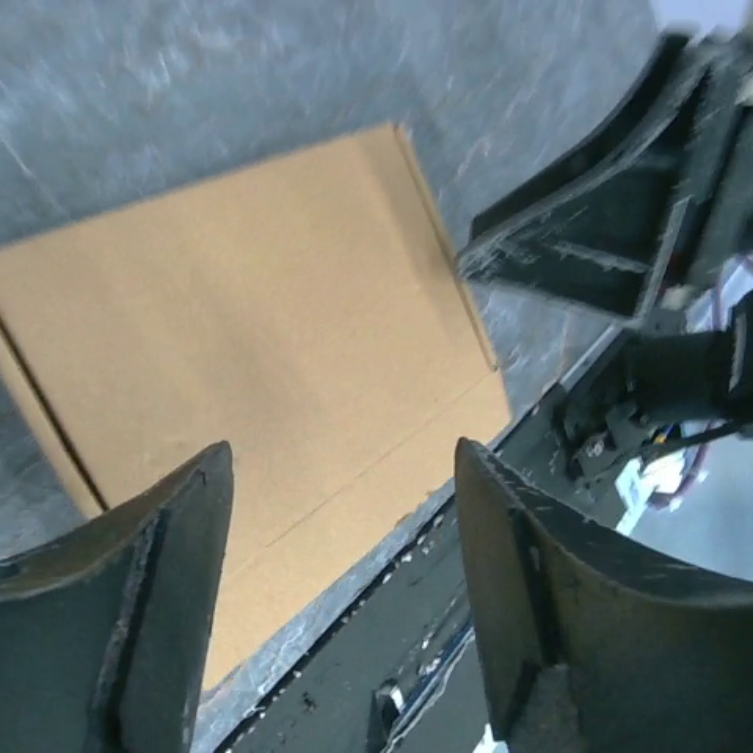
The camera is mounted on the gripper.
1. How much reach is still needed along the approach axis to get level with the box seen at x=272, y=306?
Estimated 4 in.
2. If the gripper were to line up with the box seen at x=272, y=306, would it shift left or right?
The box seen at x=272, y=306? left.
